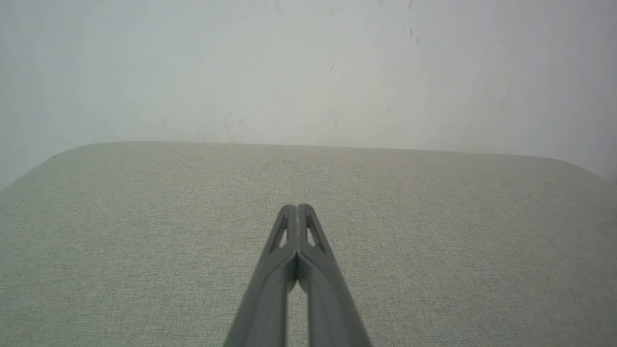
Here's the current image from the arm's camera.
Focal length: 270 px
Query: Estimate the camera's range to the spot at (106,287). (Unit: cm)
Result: 21.5 cm
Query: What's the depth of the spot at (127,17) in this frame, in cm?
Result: 50.1 cm
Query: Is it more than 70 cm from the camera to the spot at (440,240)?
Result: No
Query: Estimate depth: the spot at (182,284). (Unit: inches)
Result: 8.7 in
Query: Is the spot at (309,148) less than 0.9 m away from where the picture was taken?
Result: Yes
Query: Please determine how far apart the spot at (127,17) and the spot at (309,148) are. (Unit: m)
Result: 0.440 m
